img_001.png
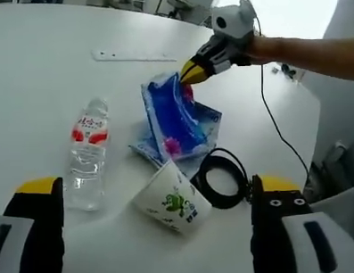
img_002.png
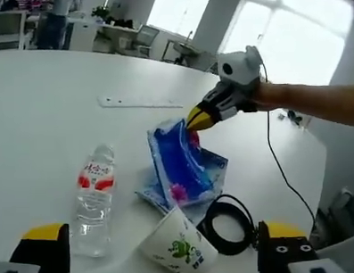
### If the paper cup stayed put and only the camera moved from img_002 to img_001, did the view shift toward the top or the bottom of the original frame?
the bottom

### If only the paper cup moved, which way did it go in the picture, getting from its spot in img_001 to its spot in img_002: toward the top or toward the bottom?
toward the bottom

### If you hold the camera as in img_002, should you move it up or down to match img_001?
down

